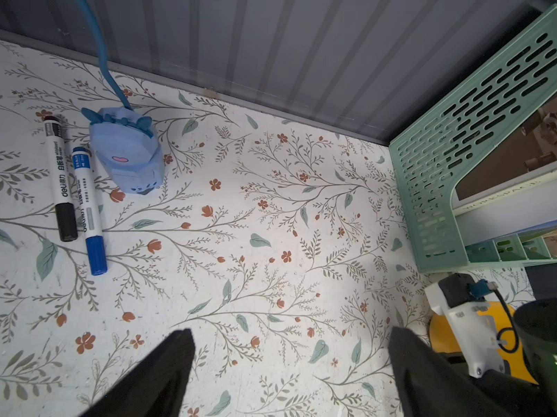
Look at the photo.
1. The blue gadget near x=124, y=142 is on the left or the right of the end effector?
left
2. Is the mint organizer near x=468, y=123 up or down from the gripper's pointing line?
up
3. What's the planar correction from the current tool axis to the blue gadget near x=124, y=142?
left by 15.3 cm / up by 4.0 cm
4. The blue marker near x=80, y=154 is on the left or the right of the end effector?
left
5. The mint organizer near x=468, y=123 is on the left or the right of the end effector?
right
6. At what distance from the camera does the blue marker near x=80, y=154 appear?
26.9 cm
